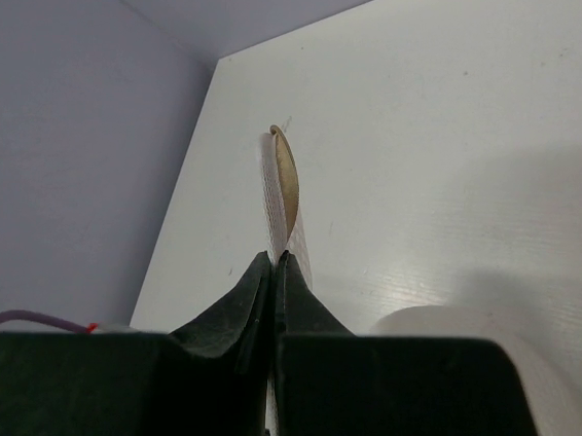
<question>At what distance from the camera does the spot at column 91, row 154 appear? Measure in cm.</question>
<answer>66.0cm.</answer>
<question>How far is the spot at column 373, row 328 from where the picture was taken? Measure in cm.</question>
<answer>37.7cm.</answer>
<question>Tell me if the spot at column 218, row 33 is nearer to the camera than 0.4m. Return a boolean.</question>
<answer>False</answer>
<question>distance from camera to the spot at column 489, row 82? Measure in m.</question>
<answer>0.381m.</answer>
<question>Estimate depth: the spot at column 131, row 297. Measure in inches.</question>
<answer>28.1in.</answer>
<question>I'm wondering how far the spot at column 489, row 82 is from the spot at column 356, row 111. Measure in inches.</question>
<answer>6.0in.</answer>
